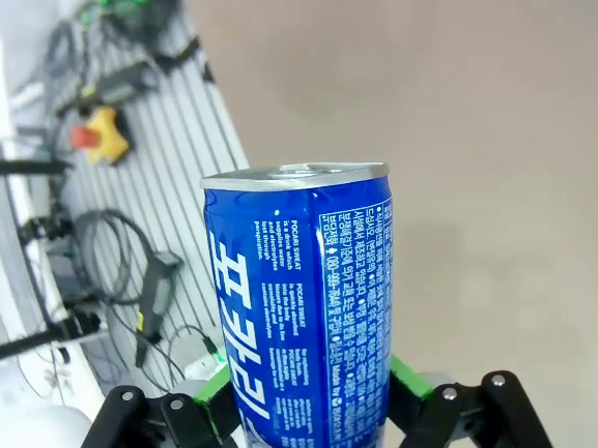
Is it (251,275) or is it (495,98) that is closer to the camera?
(251,275)

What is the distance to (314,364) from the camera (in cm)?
9.1

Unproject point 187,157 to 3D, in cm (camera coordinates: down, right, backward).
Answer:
(-11.2, -18.7, -61.1)

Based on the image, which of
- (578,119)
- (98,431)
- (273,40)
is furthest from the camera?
(273,40)

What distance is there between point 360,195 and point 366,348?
0.132 ft

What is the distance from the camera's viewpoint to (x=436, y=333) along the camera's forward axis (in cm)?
32.9

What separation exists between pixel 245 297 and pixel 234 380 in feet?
0.102

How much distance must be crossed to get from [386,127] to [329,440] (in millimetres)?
289

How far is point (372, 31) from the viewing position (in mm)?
326

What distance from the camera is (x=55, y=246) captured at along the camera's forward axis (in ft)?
2.263

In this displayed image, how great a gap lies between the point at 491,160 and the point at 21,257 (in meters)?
0.921

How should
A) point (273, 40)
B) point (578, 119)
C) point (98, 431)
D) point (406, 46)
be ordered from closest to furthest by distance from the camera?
point (98, 431) < point (578, 119) < point (406, 46) < point (273, 40)

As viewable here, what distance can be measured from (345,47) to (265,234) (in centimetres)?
31.2

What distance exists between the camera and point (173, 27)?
42.9 centimetres

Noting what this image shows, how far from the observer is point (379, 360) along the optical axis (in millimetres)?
99

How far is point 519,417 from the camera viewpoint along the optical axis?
8.1 cm

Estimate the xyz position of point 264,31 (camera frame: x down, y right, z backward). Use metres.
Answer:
(-0.209, -0.037, -0.374)

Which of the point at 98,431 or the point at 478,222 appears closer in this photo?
the point at 98,431

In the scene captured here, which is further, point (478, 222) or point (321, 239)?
point (478, 222)

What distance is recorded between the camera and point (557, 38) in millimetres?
251

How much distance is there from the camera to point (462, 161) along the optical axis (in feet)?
1.003

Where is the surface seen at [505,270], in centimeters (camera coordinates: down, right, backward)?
(4.0, 18.1, -29.7)

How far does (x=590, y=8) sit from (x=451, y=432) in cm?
37.0
